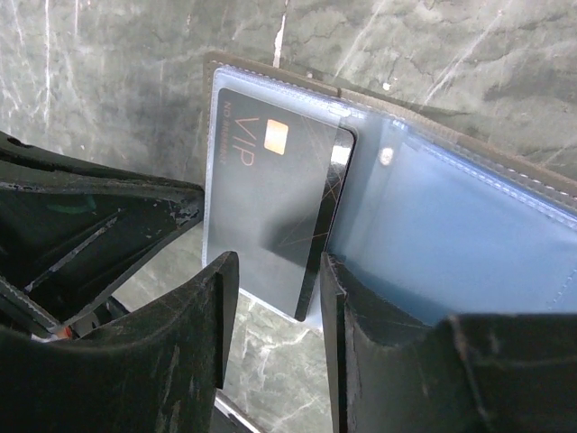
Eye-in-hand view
**Question:** how much distance between gripper fingers and the black VIP credit card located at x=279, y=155
In centimeters, please.
**Answer:** 4.1

